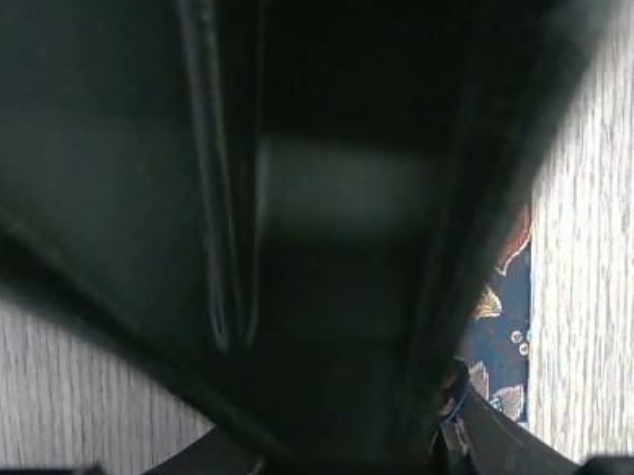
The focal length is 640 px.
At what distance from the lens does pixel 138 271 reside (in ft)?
0.221

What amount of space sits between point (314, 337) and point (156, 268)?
19mm

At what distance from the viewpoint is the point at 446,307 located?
0.070 m

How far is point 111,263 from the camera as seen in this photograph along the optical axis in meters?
0.067

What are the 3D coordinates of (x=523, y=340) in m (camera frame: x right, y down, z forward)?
(0.051, 0.025, 0.152)

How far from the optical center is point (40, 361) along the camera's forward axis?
152 mm

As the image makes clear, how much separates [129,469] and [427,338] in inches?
4.21

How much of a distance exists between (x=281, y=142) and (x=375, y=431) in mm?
39

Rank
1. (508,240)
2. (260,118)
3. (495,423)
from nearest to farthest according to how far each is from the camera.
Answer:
(260,118) → (495,423) → (508,240)

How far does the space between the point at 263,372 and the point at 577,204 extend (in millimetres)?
107

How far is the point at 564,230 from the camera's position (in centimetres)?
15.2

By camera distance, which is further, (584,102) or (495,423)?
(584,102)

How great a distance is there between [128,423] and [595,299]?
117mm

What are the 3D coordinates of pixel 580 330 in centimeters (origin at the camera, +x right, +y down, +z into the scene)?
(6.6, 2.3, 15.3)

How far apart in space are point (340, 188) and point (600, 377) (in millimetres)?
119

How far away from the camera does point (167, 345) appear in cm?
7.1

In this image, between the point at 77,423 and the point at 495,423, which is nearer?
the point at 495,423

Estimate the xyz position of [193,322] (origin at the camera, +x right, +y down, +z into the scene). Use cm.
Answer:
(-1.3, 0.9, 7.1)

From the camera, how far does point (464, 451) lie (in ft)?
0.275

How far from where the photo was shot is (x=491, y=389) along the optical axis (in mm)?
152

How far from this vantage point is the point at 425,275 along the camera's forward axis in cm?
6.8

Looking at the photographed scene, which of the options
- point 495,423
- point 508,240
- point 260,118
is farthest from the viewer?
point 508,240

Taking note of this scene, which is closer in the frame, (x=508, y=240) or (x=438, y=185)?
(x=438, y=185)
